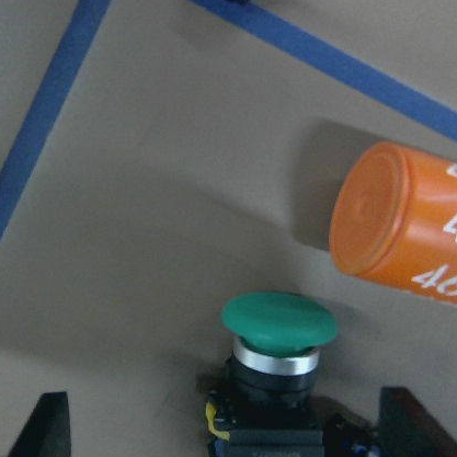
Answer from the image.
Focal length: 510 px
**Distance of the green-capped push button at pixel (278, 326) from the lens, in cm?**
Roughly 16.1 centimeters from the viewpoint.

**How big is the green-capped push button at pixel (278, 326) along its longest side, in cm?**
Somewhere around 3.6 centimeters.

